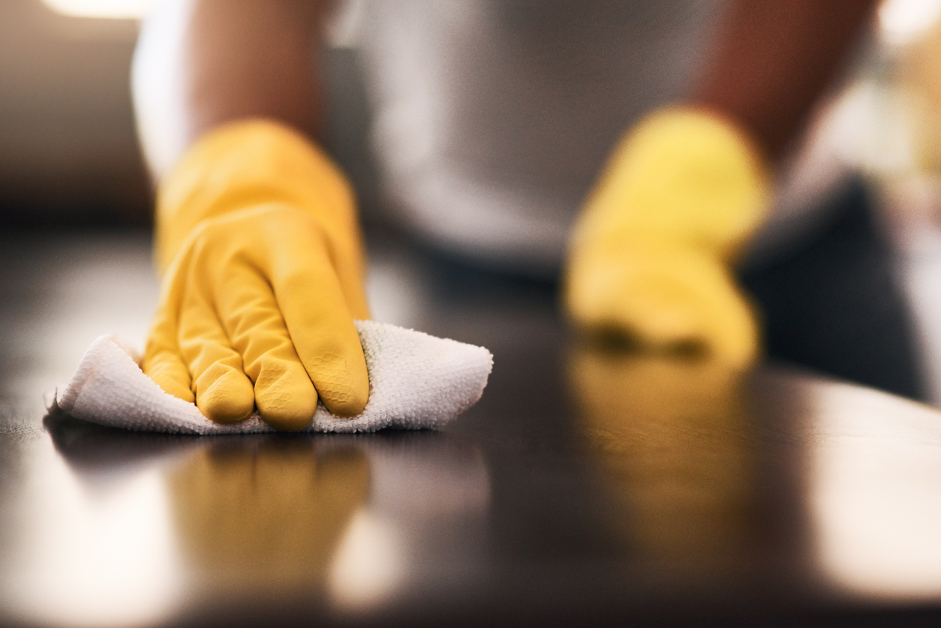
Looking at this photo, what's the depth of the yellow rubber glove seen at <259, 280>?
About 20.2 in.
I need to know: is the spot at pixel <302, 327> nearer the camera than the spot at pixel <650, 337> is? (Y/N)
Y.
Based on this photo, what's the distance between the white cleaning cloth seen at <389, 362> and the spot at pixel <264, 274>?
About 3.5 in.
how far the spot at pixel <650, 337> from the yellow rubber glove seen at <259, 280>
About 13.4 in.
